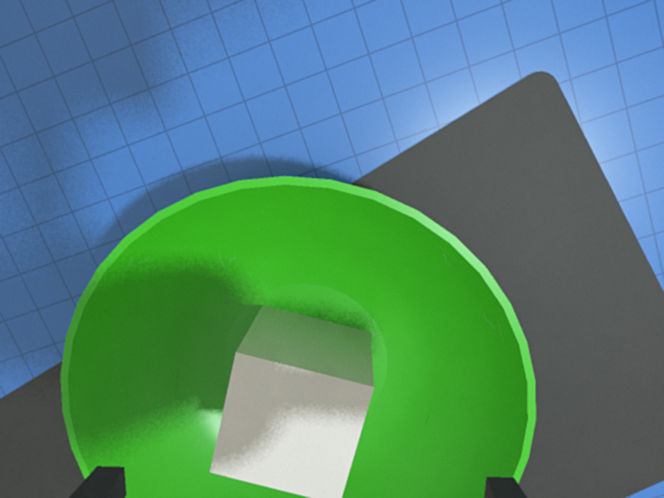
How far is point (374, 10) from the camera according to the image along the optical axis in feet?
0.687

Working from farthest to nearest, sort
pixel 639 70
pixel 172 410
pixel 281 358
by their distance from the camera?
pixel 172 410 > pixel 639 70 > pixel 281 358

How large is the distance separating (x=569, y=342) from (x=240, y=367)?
158 millimetres

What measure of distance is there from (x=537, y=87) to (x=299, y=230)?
4.76 inches

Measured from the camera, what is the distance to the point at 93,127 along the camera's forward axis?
0.743 ft

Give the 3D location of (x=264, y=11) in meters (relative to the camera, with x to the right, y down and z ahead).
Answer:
(-0.030, -0.103, 0.212)

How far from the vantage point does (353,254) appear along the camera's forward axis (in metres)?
0.220

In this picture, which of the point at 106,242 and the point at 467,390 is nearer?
the point at 467,390

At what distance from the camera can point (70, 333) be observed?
0.628 ft

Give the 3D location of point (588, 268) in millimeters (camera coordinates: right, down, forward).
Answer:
(120, 9, 228)

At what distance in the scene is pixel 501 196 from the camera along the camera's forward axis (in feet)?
0.731

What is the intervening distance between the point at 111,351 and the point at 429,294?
140 millimetres

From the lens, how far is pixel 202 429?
0.799 ft

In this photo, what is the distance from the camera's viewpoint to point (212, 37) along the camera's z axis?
21.5 centimetres

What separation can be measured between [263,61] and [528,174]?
12.9cm

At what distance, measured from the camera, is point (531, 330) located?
9.29 inches

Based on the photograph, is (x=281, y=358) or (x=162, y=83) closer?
(x=281, y=358)
